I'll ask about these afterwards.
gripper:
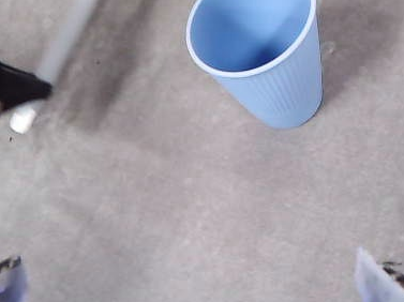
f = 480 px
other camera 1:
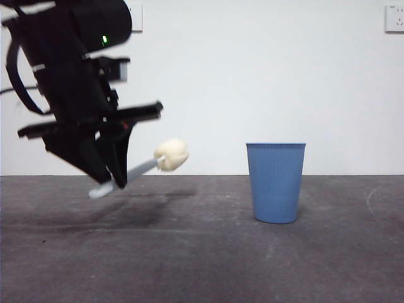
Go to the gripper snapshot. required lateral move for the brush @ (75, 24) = Left
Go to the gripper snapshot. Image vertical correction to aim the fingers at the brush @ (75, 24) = Up
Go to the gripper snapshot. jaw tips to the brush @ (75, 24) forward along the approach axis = 16.9 inches
